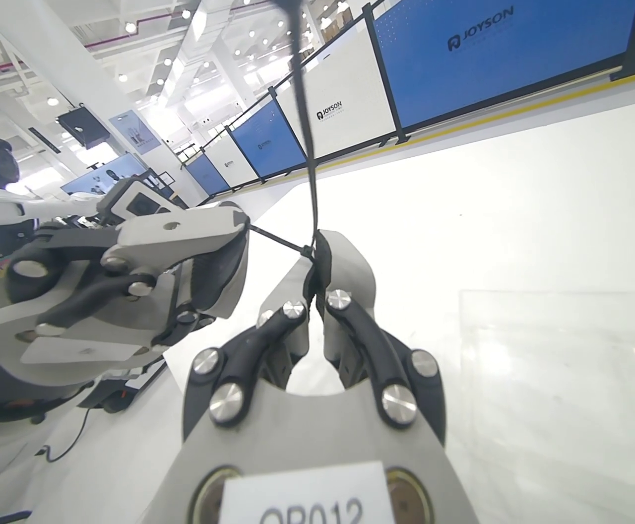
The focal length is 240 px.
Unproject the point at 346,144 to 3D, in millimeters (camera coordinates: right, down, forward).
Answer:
(281, -1159, 2441)

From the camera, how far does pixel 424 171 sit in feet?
1.33

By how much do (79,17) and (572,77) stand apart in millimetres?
6995

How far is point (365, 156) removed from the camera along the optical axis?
2224 millimetres

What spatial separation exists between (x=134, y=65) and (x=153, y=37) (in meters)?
0.76

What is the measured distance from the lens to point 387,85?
1.90m

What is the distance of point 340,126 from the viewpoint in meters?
2.33

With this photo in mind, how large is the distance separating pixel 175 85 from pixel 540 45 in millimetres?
7264

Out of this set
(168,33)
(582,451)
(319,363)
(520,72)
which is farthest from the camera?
(168,33)

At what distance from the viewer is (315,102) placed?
7.417 ft

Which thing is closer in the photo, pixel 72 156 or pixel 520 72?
pixel 520 72

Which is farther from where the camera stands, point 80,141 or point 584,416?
point 80,141

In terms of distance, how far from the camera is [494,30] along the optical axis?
4.712 feet

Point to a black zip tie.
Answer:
(303, 99)

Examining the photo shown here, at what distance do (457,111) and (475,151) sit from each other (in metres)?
1.95

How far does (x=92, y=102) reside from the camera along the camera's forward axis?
311.8cm

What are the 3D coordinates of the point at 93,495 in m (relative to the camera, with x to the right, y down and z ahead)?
(-1.189, 1.272, 1.112)

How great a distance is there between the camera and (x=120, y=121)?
10.707 feet
